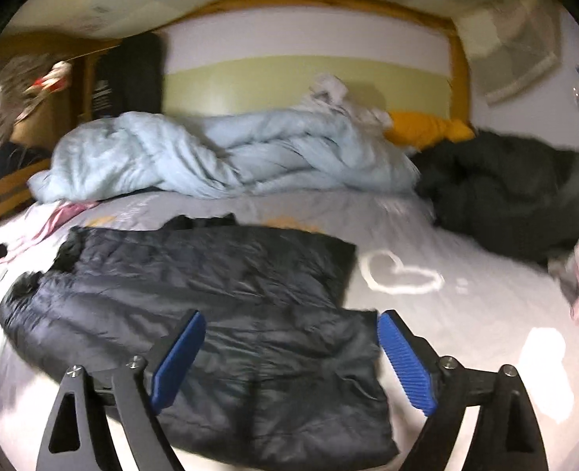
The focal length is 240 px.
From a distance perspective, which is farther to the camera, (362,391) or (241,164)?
(241,164)

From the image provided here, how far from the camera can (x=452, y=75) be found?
0.802 metres

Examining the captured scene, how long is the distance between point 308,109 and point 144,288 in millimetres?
868

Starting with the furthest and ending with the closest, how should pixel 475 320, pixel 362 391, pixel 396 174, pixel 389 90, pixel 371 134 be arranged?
pixel 389 90 > pixel 371 134 > pixel 396 174 > pixel 475 320 > pixel 362 391

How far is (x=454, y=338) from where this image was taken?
0.205 metres

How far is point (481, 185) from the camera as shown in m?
0.336

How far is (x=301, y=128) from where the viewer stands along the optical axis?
26.89 inches

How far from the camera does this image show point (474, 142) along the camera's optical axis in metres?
0.321

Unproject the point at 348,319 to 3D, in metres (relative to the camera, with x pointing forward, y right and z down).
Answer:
(0.185, 0.048, 0.069)

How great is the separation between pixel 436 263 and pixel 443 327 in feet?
0.508

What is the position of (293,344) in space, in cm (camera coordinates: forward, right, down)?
(17.5, 0.3, 8.5)

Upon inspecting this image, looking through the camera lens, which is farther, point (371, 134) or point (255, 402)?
point (371, 134)

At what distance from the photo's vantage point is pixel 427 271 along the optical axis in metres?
0.331

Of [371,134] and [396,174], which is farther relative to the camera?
[371,134]

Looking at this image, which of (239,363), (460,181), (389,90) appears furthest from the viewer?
(389,90)

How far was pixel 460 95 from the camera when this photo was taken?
2.710 ft

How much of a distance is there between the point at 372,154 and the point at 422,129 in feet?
1.157

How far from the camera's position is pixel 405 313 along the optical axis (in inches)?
10.08

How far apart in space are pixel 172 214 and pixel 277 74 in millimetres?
779

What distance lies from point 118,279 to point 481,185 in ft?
1.888

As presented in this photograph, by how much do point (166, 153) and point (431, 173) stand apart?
79.0 centimetres

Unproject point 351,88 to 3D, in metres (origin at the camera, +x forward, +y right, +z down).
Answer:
(0.927, 0.280, -0.672)

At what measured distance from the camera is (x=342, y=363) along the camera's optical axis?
0.163m
